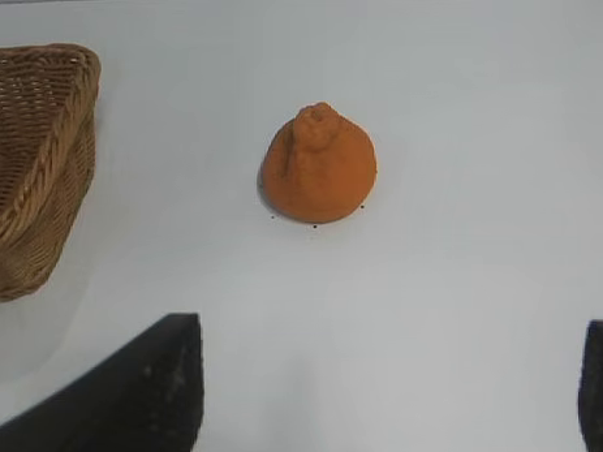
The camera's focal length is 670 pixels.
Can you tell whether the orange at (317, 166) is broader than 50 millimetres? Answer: Yes
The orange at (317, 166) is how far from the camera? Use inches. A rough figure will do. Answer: 18
